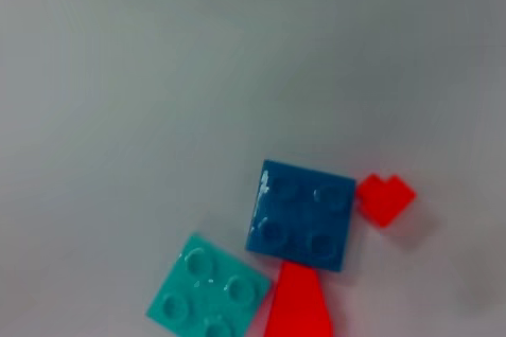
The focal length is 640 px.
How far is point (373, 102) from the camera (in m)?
0.229
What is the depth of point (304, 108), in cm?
23.0
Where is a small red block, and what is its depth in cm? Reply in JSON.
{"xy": [385, 196], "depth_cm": 21.0}
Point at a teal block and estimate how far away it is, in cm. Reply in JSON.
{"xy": [208, 291], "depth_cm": 20.9}
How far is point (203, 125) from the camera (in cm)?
23.2
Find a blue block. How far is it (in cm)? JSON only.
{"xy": [303, 216], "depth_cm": 20.9}
